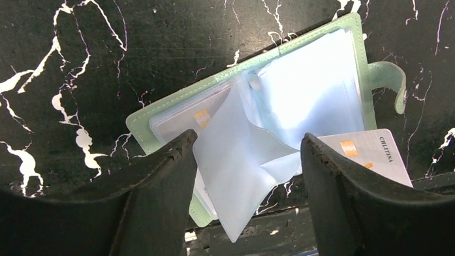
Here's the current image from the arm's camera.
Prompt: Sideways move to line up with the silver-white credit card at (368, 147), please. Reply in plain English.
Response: Measured left/right from the fingertips, the silver-white credit card at (368, 147) sits 7.0 cm to the right.

